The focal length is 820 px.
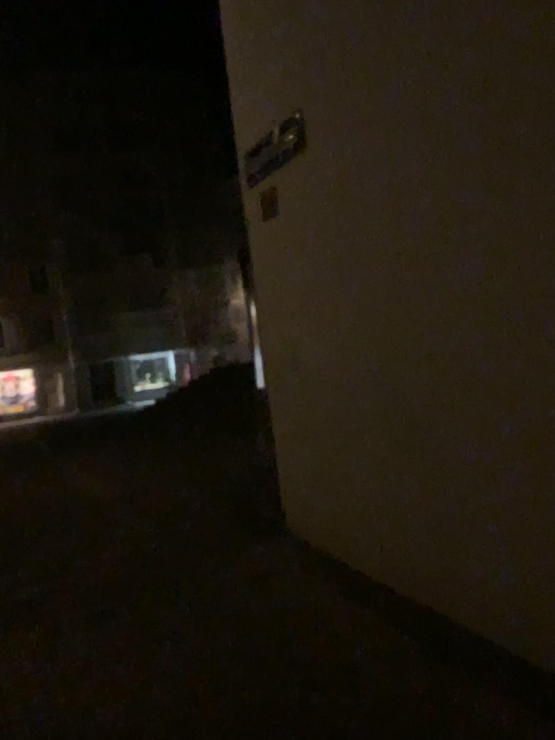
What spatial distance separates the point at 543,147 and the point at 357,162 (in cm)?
124

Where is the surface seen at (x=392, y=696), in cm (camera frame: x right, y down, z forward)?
(44, 125, 319)

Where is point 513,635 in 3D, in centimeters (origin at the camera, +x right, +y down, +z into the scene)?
(87, 98, 306)

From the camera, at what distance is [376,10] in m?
3.32

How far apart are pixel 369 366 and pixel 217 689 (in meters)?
1.55

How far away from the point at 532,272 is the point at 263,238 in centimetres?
239

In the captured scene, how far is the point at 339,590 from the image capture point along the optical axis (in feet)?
14.4

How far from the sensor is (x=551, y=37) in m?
2.45

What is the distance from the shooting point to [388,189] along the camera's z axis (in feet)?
11.3

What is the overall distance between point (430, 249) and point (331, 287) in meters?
0.94

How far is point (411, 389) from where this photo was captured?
3.52 metres

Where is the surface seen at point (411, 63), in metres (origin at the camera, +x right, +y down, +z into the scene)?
(0.52, -1.19, 3.15)

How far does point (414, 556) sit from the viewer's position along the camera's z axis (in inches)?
145

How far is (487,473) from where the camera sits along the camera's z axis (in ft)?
10.2

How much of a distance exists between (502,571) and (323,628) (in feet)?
3.82

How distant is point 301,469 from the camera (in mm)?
4826

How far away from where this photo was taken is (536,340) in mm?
2734
